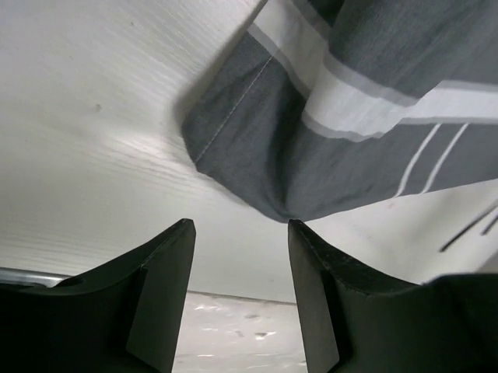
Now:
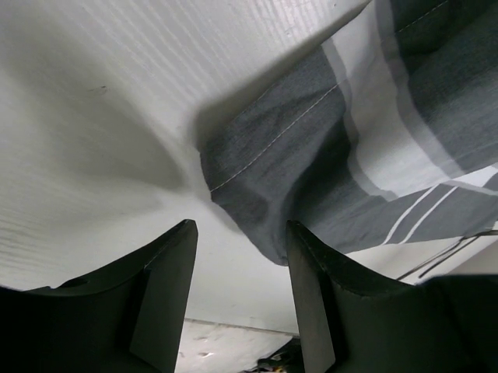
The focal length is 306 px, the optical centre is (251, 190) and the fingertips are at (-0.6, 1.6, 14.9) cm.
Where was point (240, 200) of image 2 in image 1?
[219, 165]
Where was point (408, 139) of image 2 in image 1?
[335, 80]
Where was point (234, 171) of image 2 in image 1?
[206, 143]
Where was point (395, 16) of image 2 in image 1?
out of view
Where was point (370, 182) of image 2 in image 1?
[322, 126]
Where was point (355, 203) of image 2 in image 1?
[320, 148]
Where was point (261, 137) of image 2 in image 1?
[219, 112]
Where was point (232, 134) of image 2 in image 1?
[195, 115]
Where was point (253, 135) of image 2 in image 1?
[212, 112]
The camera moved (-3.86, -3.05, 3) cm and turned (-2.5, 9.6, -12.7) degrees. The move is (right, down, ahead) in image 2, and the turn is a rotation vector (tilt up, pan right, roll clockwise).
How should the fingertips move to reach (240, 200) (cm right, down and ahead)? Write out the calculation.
Same point in image 1: (219, 165)
Lens distortion: small
With the camera's turn undone = (219, 165) rotated by (2.5, -9.6, 12.7) degrees = (174, 138)
Disparity in x = 174 - 240 = -66 px
Pixels from centre = 174 - 251 = -77 px
Depth = (focal length × move right - pixels from centre × move ahead) / disparity = (306 × (-3.86) - (-77) × 3) / (-66) = (-1181.16 - (-231)) / (-66) = -950.16 / (-66) = 14.4 cm
Right of the camera = (x - centre x) × depth / focal length = (240 - 251) × 14.4 / 306 = -0.5 cm
Down from the camera = (y - centre y) × depth / focal length = (200 - 190) × 14.4 / 306 = 0.5 cm
From the fingertips = (right, down, depth) - fingertips = (-0.5, 0.5, 14.4) - (-0.6, 1.6, 14.9) = (0.1, -1.1, -0.5) cm
Between the fingers? maybe
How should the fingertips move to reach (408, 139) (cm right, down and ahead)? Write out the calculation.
Same point in image 1: (335, 80)
Lens distortion: small
With the camera's turn undone = (335, 80) rotated by (2.5, -9.6, 12.7) degrees = (306, 84)
Disparity in x = 306 - 408 = -102 px
Pixels from centre = 306 - 251 = 55 px
Depth = (focal length × move right - pixels from centre × move ahead) / disparity = (306 × (-3.86) - 55 × 3) / (-102) = (-1181.16 - 165) / (-102) = -1346.16 / (-102) = 13.2 cm
Right of the camera = (x - centre x) × depth / focal length = (408 - 251) × 13.2 / 306 = 6.8 cm
Down from the camera = (y - centre y) × depth / focal length = (139 - 190) × 13.2 / 306 = -2.2 cm
From the fingertips = (right, down, depth) - fingertips = (6.8, -2.2, 13.2) - (-0.6, 1.6, 14.9) = (7.4, -3.8, -1.7) cm
Between the fingers? no
